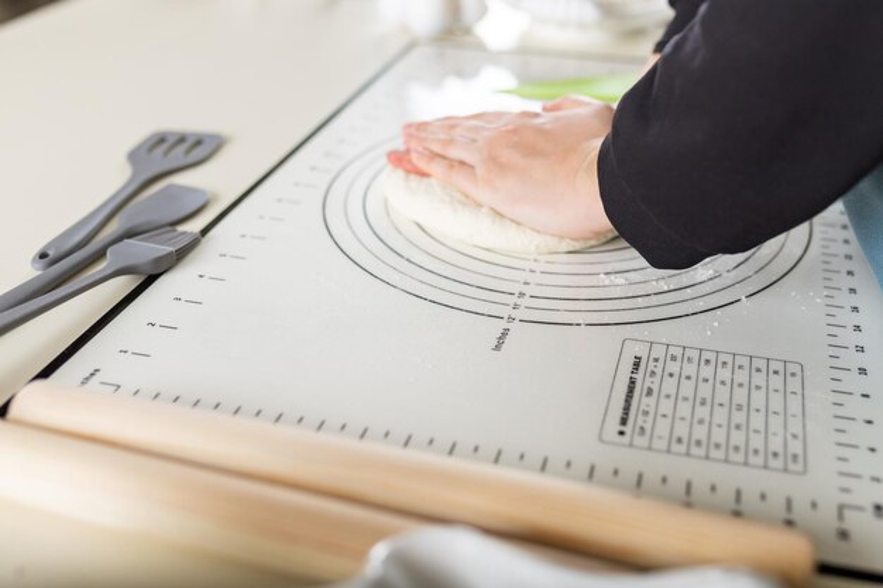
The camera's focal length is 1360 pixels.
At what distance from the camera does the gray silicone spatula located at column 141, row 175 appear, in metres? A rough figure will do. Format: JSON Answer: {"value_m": 0.85}
